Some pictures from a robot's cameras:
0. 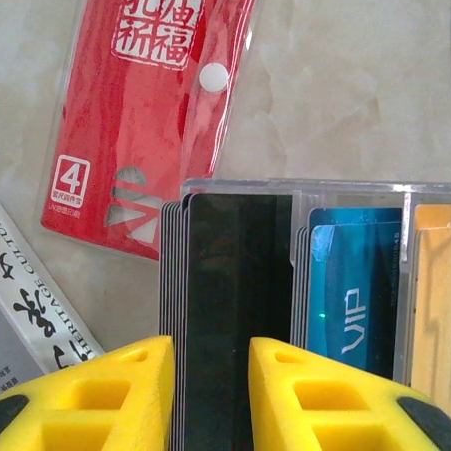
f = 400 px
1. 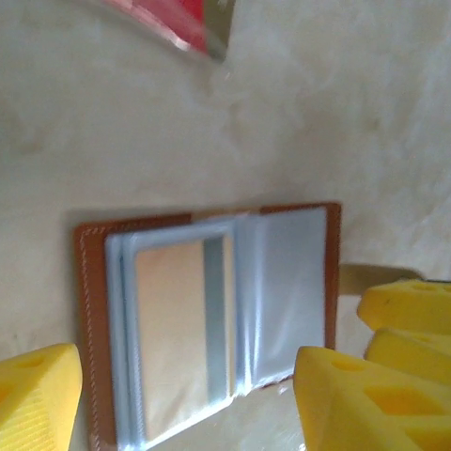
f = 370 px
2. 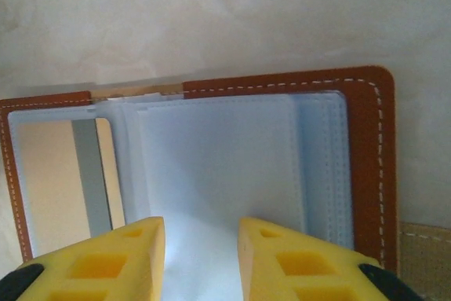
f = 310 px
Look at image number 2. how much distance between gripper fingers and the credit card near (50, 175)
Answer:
7.7 centimeters
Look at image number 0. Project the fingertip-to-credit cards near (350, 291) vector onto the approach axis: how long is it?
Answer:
3.4 centimeters
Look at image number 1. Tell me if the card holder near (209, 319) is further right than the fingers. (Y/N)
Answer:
Y
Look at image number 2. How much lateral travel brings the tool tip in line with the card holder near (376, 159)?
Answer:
right by 4.4 centimeters
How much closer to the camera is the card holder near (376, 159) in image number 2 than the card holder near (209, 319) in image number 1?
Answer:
10.0 centimeters
